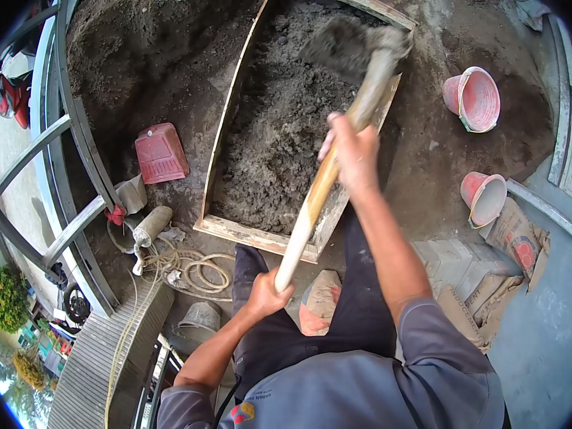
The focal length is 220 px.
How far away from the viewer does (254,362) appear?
1.508 feet

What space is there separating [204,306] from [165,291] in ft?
1.012

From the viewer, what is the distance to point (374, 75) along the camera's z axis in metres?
0.256

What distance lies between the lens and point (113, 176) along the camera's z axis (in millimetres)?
973

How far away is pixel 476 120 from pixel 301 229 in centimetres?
96.1

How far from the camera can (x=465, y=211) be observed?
3.263ft

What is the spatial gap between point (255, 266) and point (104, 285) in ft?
3.063

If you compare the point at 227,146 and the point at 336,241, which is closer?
the point at 227,146

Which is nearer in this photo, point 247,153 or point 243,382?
point 243,382

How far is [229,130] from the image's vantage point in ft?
2.353

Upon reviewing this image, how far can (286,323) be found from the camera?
0.621 metres

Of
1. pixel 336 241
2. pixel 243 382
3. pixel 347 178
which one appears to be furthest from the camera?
pixel 336 241

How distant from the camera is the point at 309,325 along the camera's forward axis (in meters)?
1.064

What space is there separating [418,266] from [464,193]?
95.0cm

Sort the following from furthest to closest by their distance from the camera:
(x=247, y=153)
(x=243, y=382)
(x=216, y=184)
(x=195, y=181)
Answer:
(x=195, y=181)
(x=216, y=184)
(x=247, y=153)
(x=243, y=382)

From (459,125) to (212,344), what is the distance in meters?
1.276

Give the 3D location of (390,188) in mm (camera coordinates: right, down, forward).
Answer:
(498, -129, 961)

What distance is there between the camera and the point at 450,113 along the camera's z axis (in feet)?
2.415

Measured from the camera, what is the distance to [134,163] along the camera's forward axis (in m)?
0.961

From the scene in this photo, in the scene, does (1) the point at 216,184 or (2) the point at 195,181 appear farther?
(2) the point at 195,181

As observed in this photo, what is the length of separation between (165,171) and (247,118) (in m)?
0.515

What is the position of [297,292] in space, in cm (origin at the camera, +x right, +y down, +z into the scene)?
(7.3, 50.9, 136.7)

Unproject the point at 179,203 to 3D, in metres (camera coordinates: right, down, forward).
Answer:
(-0.568, -0.063, 1.079)
